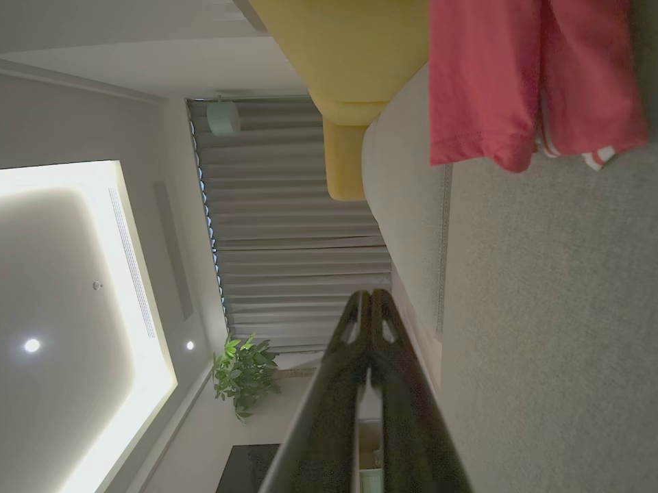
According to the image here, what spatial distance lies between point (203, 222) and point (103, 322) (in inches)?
56.83

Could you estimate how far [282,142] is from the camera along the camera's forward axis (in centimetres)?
358.8

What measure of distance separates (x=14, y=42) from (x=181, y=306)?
268.2 centimetres

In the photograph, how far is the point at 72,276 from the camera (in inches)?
98.07

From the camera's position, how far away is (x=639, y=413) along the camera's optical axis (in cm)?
11.4

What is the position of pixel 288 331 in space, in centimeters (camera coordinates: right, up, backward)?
(-49.9, -105.1, -418.9)

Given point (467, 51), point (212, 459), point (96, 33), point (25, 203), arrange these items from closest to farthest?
point (467, 51), point (96, 33), point (25, 203), point (212, 459)

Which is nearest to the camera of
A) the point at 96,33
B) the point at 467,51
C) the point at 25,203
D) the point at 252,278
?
the point at 467,51

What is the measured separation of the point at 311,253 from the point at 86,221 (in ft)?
6.614

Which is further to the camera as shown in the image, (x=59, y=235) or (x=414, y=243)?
(x=59, y=235)

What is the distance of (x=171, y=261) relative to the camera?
3.693m

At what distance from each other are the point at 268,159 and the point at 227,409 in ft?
8.473

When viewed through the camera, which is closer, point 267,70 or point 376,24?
point 376,24

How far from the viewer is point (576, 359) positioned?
0.150 m

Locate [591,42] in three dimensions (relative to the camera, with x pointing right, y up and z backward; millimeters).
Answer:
(96, 76, -117)

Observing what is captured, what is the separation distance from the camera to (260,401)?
11.358ft

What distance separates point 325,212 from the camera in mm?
3746

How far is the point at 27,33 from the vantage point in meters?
1.695

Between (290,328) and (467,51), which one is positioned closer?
(467,51)

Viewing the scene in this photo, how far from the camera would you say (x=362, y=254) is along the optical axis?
151.11 inches

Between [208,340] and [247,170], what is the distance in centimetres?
214.2

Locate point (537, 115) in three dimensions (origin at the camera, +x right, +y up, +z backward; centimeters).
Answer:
(9.9, 6.3, -15.5)

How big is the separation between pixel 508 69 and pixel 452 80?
0.072 m
